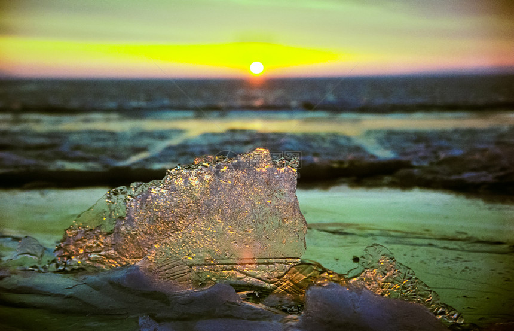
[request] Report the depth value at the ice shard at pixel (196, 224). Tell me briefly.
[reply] Close to 80.7 centimetres.
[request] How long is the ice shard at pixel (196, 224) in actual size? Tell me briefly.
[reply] I'd say 30.0 centimetres.
